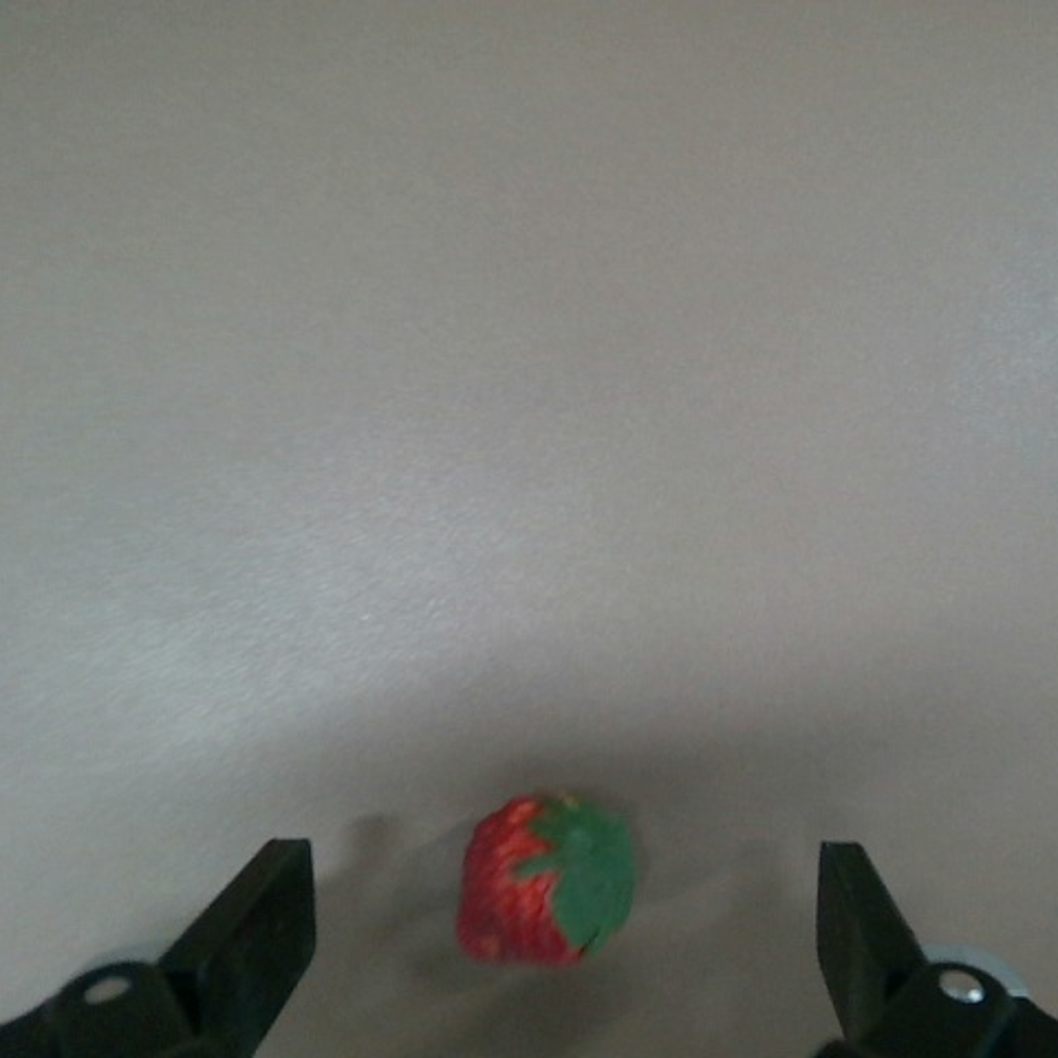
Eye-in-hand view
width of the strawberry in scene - 3cm.
